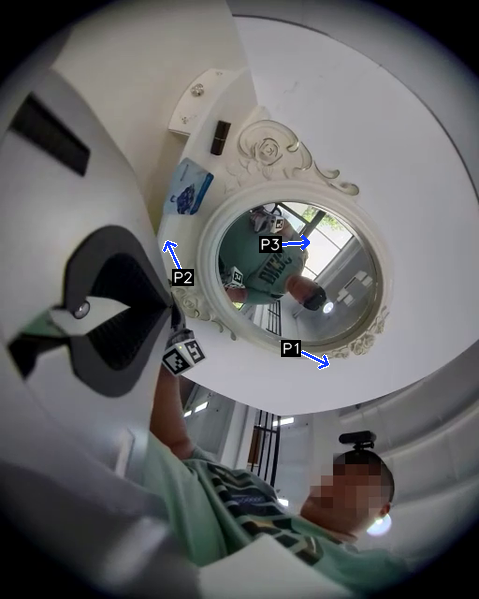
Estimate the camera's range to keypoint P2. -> 0.326 meters
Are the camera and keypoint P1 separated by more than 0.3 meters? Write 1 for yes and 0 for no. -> 1
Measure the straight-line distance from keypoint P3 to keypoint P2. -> 0.390 meters
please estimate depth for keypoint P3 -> 0.373 meters
